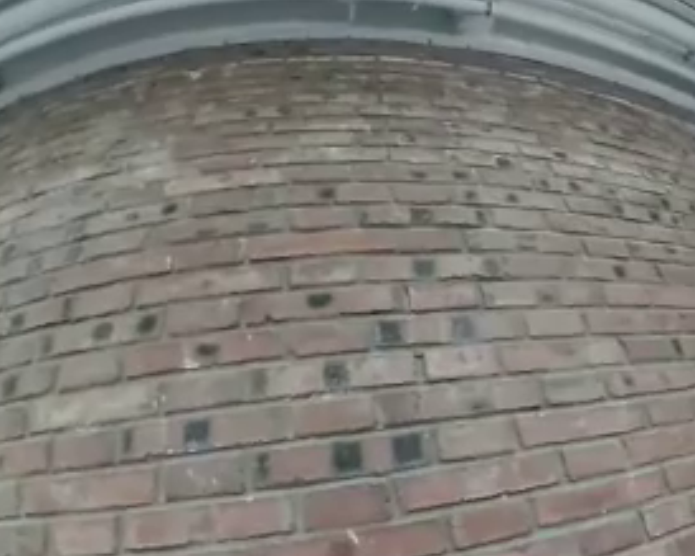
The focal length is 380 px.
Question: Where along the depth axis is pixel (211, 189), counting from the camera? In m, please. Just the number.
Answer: 0.780

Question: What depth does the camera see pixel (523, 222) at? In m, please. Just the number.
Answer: 0.713

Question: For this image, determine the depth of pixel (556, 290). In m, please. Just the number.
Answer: 0.611

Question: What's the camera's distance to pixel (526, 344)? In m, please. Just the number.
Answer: 0.548

